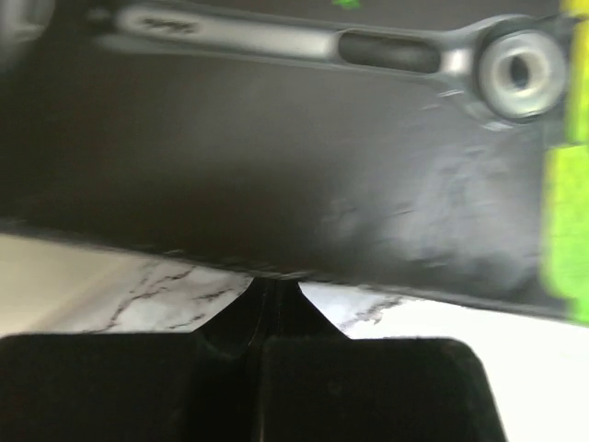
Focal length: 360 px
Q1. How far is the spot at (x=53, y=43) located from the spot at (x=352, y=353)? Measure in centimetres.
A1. 18.9 cm

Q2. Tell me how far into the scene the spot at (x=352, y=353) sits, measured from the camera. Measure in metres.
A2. 0.033 m

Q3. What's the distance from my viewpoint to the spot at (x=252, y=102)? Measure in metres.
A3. 0.163 m

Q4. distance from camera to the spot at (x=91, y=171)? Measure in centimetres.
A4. 15.7 cm

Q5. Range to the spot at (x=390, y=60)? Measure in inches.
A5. 6.6 in

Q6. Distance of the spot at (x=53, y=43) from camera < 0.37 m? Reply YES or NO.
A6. YES

